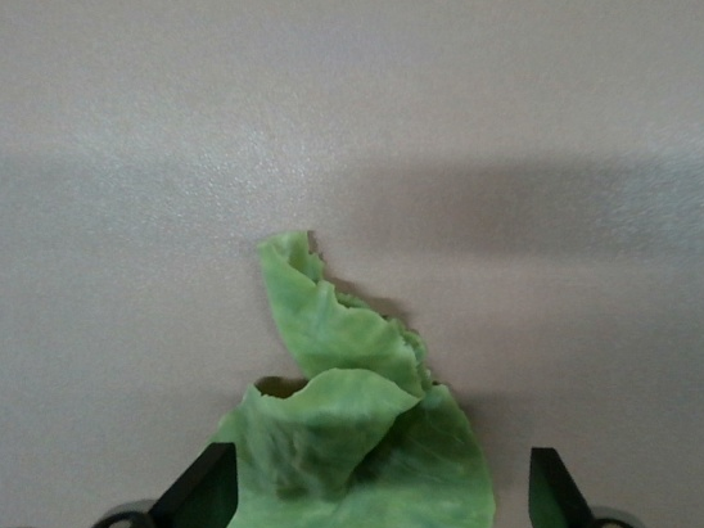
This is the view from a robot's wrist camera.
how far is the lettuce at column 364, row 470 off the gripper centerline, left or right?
Left: 0.7 cm.
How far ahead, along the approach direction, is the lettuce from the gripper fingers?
0.7 cm.
